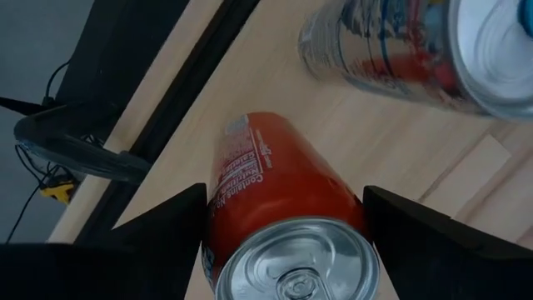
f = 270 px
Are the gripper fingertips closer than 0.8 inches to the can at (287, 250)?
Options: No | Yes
No
